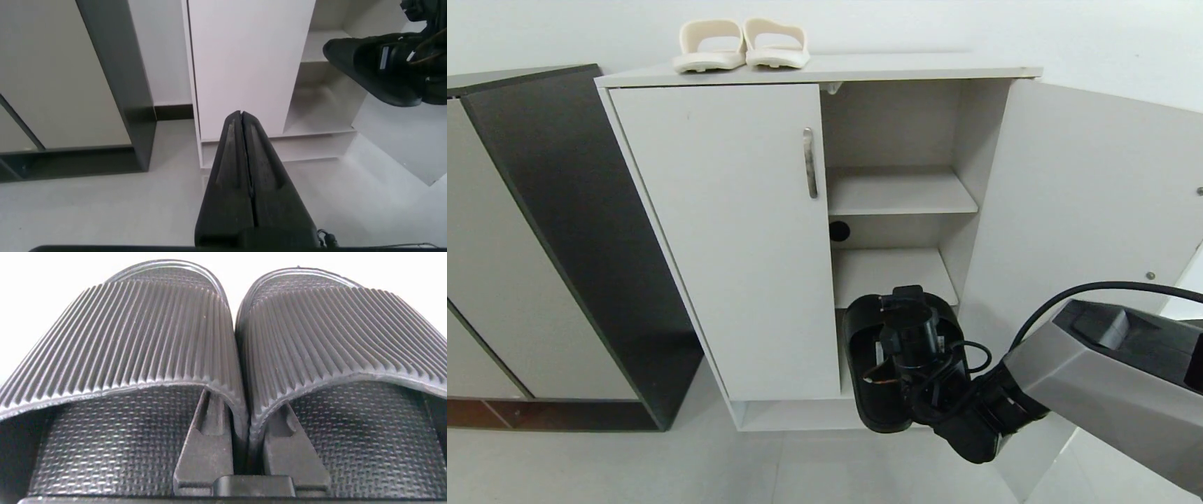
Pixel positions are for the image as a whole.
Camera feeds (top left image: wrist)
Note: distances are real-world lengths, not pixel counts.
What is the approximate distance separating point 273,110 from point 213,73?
0.633 feet

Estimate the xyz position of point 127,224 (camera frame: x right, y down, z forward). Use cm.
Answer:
(-25.8, 25.3, 60.7)

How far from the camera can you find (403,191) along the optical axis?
686 mm

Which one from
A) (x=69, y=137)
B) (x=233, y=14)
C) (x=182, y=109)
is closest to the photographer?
(x=233, y=14)

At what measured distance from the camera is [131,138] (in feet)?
2.017

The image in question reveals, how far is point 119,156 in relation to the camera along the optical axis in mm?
731

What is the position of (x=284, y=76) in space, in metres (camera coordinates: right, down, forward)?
(0.143, -0.125, 0.531)

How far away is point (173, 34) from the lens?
0.696 meters

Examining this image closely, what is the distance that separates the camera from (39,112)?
1.731ft

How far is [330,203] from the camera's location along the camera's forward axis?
2.166 ft

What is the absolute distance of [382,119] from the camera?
572 millimetres

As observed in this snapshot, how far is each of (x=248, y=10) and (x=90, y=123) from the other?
45.4 cm

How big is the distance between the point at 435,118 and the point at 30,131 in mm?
921

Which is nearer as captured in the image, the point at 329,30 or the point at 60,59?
the point at 60,59

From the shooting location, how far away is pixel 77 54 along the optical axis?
0.444 meters

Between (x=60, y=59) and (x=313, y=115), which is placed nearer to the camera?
(x=60, y=59)

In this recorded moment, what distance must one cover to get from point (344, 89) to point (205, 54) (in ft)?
1.577

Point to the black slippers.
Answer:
(369, 60)
